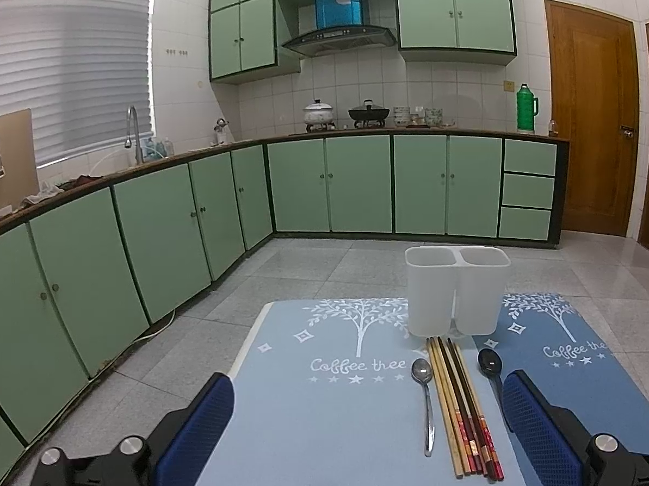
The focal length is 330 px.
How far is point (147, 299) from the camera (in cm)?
130.4
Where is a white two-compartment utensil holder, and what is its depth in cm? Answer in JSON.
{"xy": [444, 277], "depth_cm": 44.6}
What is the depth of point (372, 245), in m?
2.268
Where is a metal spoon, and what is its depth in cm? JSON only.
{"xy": [420, 370], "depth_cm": 42.1}
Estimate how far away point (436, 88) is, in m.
2.266
